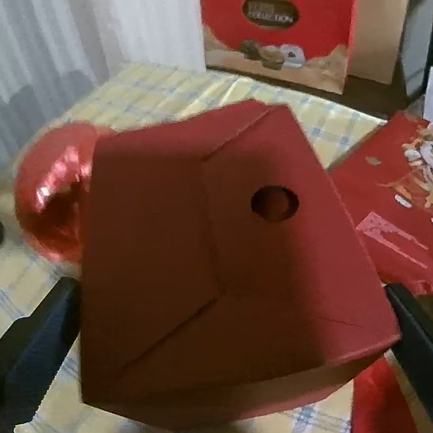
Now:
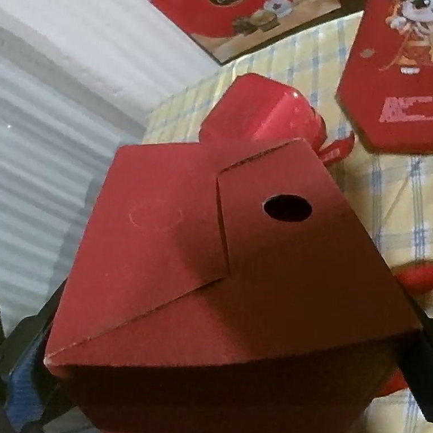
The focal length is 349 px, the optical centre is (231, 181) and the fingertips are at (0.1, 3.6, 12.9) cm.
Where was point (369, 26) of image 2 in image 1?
[384, 138]
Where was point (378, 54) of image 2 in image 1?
[382, 168]
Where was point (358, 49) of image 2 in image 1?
[366, 152]
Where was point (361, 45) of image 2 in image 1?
[369, 150]
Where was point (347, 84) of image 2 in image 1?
[339, 173]
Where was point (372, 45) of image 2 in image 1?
[380, 158]
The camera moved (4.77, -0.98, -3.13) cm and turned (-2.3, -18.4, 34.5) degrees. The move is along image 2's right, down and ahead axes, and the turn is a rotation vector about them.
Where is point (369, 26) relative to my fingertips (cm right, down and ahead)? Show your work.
In image 1: (384, 138)
Lens distortion: too large to triangulate
Depth by eye ≈ 26.5 cm
Right of the camera ≈ 12.1 cm
Down from the camera ≈ -13.5 cm
From the fingertips = (right, down, depth) − fingertips = (12.1, -13.5, 26.5) − (0.1, 3.6, 12.9) = (12.0, -17.1, 13.6) cm
Between the fingers? no
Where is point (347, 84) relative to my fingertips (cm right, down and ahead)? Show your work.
In image 1: (339, 173)
Lens distortion: significant, but it mostly cancels in the depth
Without the rotation = (339, 173) rotated by (2.3, 18.4, -34.5) degrees = (440, 51)
Shift in x = 440 − 347 = 93 px
Pixels from centre = 440 − 231 = 209 px
Depth = (focal length × move right − pixels from centre × move ahead) / shift = (349 × 4.77 − 209 × (-3.13)) / 93 = (1664.73 − (-654.17)) / 93 = 2318.9 / 93 = 24.9 cm
Right of the camera ≈ 8.8 cm
Down from the camera ≈ -7.4 cm
From the fingertips = (right, down, depth) − fingertips = (8.8, -7.4, 24.9) − (0.1, 3.6, 12.9) = (8.7, -11.0, 12.0) cm
Between the fingers? no
